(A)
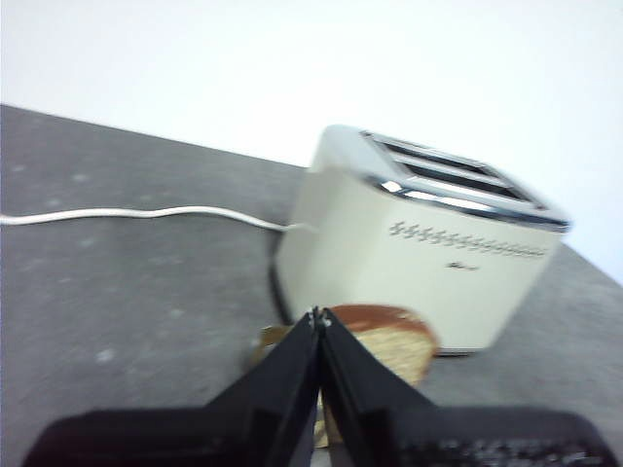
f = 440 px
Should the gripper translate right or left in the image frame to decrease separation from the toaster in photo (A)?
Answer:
Right
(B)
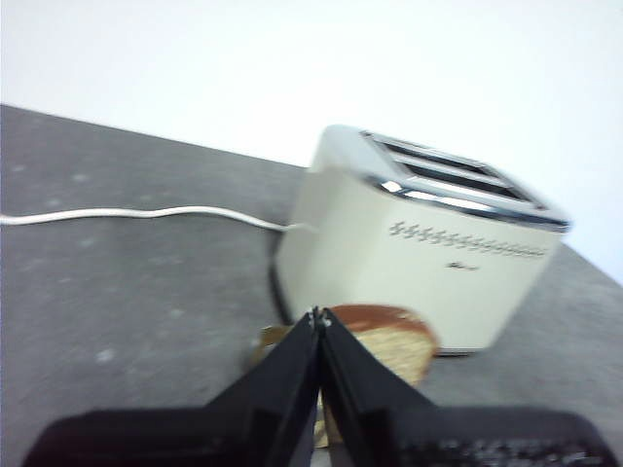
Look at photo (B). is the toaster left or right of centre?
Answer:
Right
